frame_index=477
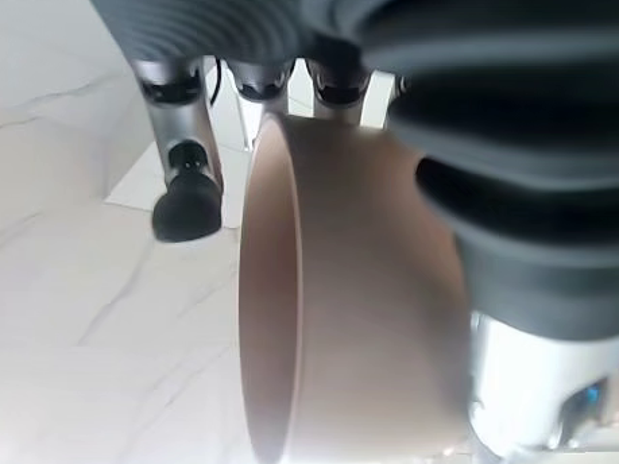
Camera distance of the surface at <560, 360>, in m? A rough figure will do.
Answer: The camera is separated from the surface at <560, 360> by 0.07 meters.
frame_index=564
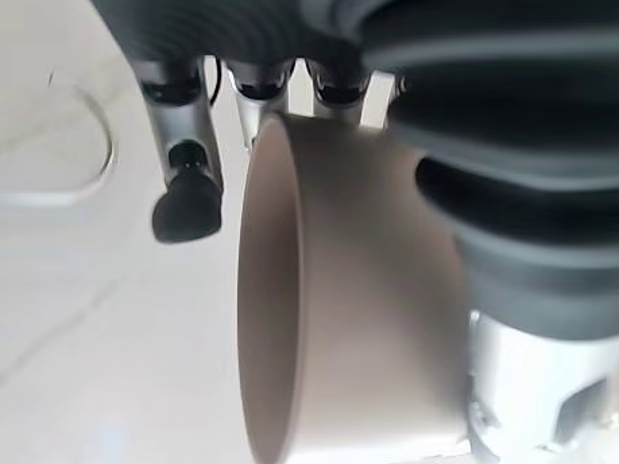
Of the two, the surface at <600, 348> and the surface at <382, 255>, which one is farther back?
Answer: Of the surface at <600, 348> and the surface at <382, 255>, the more distant from the viewpoint is the surface at <382, 255>.
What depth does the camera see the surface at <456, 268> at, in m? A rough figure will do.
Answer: The surface at <456, 268> appears at a camera distance of 0.09 meters.
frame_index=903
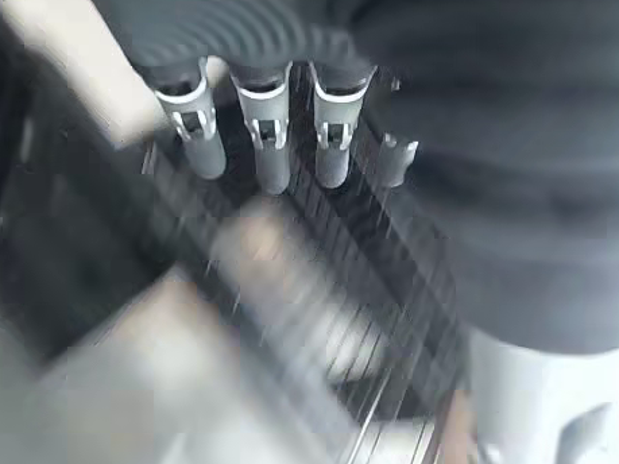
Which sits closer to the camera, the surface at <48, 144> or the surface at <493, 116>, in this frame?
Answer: Of the surface at <48, 144> and the surface at <493, 116>, the lower depth value goes to the surface at <493, 116>.
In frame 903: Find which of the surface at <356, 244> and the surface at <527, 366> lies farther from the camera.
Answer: From the camera's viewpoint, the farther of the surface at <356, 244> and the surface at <527, 366> is the surface at <356, 244>.
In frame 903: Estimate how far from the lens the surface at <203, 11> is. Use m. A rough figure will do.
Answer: The surface at <203, 11> sits 0.07 meters from the camera.
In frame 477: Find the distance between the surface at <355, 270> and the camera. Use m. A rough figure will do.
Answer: The surface at <355, 270> sits 0.09 meters from the camera.
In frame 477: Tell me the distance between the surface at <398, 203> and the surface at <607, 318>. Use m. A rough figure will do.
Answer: Measured in 3D, the distance from the surface at <398, 203> to the surface at <607, 318> is 0.05 meters.
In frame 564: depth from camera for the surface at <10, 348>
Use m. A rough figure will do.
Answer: The distance between the lens and the surface at <10, 348> is 0.64 meters.
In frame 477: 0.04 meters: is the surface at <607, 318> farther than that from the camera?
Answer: Yes
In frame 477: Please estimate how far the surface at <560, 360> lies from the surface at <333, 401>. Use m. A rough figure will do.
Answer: The distance separating the surface at <560, 360> and the surface at <333, 401> is roughly 0.04 meters.
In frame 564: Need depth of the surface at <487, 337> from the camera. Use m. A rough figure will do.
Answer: The estimated depth of the surface at <487, 337> from the camera is 0.08 meters.
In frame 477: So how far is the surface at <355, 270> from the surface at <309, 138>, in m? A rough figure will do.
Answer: Measured in 3D, the distance from the surface at <355, 270> to the surface at <309, 138> is 0.04 meters.
